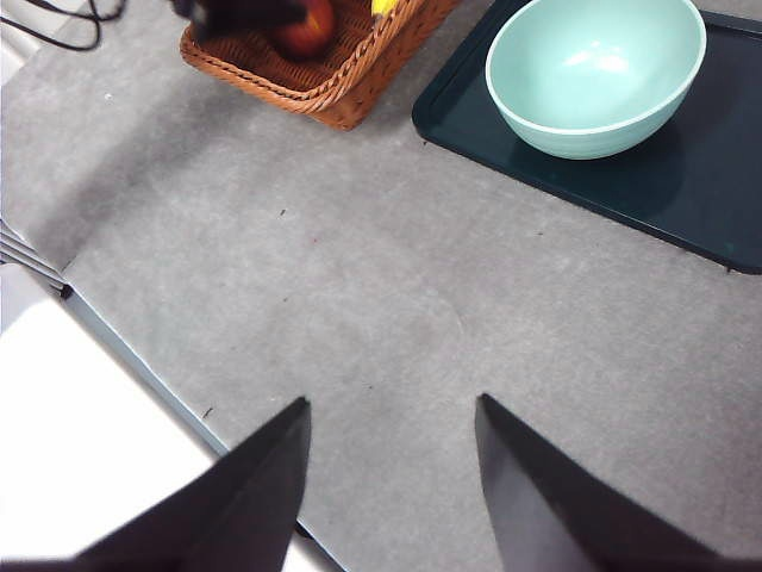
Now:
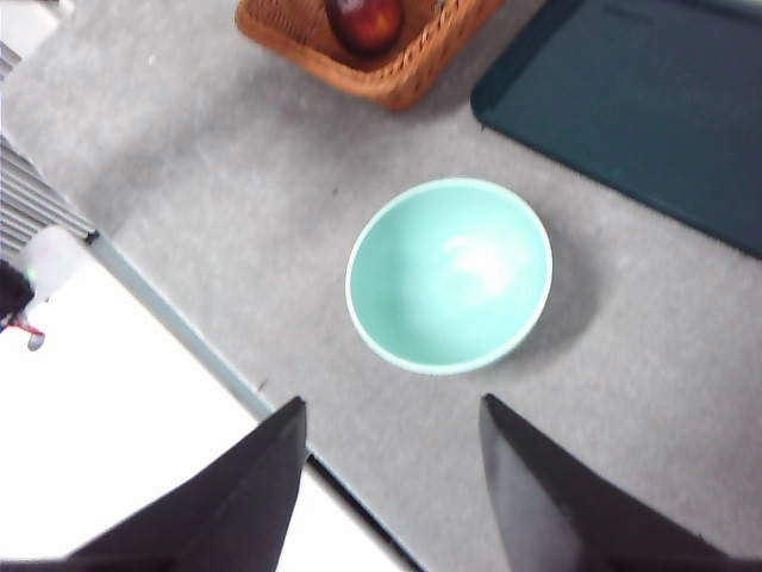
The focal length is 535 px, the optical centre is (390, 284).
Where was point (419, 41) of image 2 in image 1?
[354, 56]
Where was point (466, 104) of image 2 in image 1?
[408, 120]
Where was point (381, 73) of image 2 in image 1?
[317, 90]
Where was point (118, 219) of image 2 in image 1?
[70, 253]
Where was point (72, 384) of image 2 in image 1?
[19, 422]
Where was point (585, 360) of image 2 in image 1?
[529, 366]
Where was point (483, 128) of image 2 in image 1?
[426, 142]
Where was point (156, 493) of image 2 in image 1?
[99, 532]
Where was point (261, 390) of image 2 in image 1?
[205, 418]
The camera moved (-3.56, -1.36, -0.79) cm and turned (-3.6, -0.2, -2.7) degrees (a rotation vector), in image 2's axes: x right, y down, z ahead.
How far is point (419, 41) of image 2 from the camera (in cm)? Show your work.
Same point in image 1: (354, 56)
Lens distortion: small
Corrected for the turn = (354, 56) rotated by (3.6, 0.2, 2.7) degrees = (367, 14)
Disparity in x = 367 − 419 = -52 px
Pixels from centre = 367 − 390 = -23 px
Depth = (focal length × move right − pixels from centre × move ahead) ÷ disparity = (535 × (-3.56) − (-23) × (-0.79)) ÷ (-52) = (-1904.6 − 18.17) ÷ (-52) = -1922.77 ÷ (-52) = 37.0 cm
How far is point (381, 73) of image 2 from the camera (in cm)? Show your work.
Same point in image 1: (317, 90)
Lens distortion: small
Corrected for the turn = (317, 90) rotated by (3.6, 0.2, 2.7) degrees = (327, 48)
Disparity in x = 327 − 381 = -54 px
Pixels from centre = 327 − 390 = -63 px
Depth = (focal length × move right − pixels from centre × move ahead) ÷ disparity = (535 × (-3.56) − (-63) × (-0.79)) ÷ (-54) = (-1904.6 − 49.77) ÷ (-54) = -1954.37 ÷ (-54) = 36.2 cm
